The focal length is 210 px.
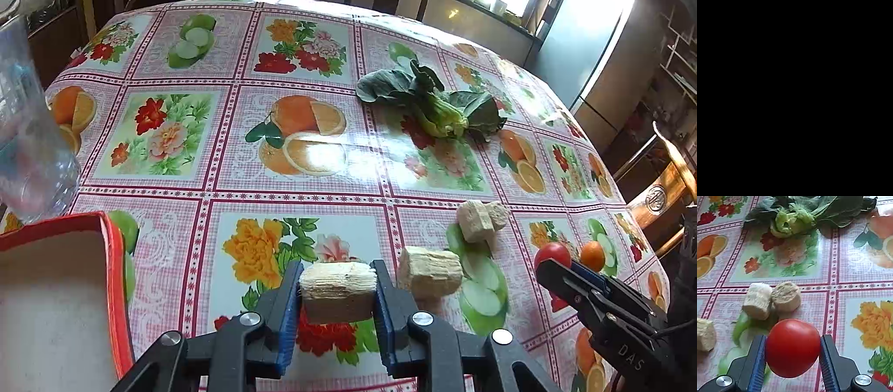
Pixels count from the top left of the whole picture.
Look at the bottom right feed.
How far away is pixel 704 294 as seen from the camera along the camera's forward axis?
22.3cm

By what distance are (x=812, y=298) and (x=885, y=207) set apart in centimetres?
14.6

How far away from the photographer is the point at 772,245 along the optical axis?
0.802ft

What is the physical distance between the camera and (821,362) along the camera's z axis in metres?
0.106

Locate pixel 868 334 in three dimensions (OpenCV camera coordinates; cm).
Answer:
(5.3, 3.0, 14.7)

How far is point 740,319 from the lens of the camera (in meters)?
0.188

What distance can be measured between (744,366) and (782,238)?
0.609 ft

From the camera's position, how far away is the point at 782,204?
25.3cm

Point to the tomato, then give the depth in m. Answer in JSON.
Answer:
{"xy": [792, 347], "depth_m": 0.107}

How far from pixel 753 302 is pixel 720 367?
0.061 metres

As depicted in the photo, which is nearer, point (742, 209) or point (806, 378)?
point (806, 378)

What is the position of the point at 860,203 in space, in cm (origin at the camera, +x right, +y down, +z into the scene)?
(7.6, -10.3, 22.1)

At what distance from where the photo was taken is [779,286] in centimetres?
17.6

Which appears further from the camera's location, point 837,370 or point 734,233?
point 734,233

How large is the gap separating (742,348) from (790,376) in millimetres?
67

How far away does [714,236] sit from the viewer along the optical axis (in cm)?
29.6

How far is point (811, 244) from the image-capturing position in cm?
22.7

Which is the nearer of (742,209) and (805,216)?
(805,216)
